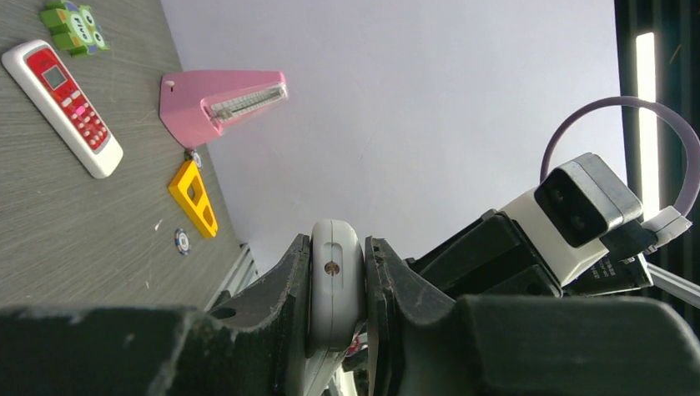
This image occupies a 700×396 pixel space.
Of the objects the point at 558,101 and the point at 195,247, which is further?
the point at 558,101

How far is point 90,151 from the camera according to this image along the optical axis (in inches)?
14.30

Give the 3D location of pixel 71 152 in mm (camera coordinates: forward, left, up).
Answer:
(359, 280, 46)

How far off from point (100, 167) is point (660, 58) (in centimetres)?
260.0

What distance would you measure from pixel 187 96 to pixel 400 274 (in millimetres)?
585

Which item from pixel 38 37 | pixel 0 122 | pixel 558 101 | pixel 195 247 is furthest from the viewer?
pixel 558 101

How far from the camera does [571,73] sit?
793mm

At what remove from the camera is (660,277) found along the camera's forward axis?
84.6 centimetres

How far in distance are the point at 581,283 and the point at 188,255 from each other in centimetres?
50.6

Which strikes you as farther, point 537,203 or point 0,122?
point 0,122

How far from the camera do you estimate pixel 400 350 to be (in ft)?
0.220

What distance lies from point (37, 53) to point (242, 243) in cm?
57.0

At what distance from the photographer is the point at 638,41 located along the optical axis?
2056 millimetres

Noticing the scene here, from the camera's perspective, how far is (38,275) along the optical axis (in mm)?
290

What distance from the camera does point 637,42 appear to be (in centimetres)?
207.0

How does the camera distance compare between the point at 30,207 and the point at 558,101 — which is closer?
the point at 30,207

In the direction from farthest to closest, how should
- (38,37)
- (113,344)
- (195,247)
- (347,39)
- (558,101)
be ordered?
(558,101) → (347,39) → (195,247) → (38,37) → (113,344)

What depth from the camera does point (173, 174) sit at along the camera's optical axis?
56.7 centimetres

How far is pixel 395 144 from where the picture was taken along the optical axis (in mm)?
809

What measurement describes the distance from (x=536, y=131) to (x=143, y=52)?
797mm

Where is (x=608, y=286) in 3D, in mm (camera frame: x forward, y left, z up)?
(251, -182, -62)

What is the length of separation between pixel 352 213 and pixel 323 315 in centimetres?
72.9

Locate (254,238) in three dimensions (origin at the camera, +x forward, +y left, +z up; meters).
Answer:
(0.843, 0.225, -0.096)
